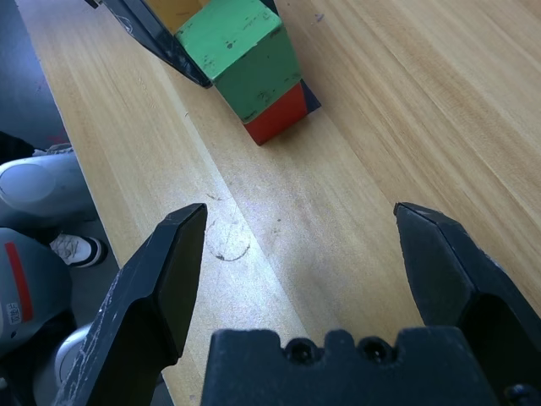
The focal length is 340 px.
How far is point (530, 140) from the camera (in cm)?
18.7
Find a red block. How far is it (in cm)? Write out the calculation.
Location: (288, 109)
Opposite edges: (252, 137), (303, 97)
Apparent size = √((303 − 252)² + (137 − 97)²) = 65 px
Physical size ≈ 3.9 cm
Depth = focal length × physical size / apparent size = 340 × 3.9 / 65 = 20.4 cm
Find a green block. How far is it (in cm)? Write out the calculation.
Location: (235, 40)
Opposite edges: (209, 78), (281, 20)
Apparent size = √((281 − 209)² + (78 − 20)²) = 92 px
Physical size ≈ 3.9 cm
Depth = focal length × physical size / apparent size = 340 × 3.9 / 92 = 14.4 cm
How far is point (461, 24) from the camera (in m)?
0.213
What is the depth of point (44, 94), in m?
1.427
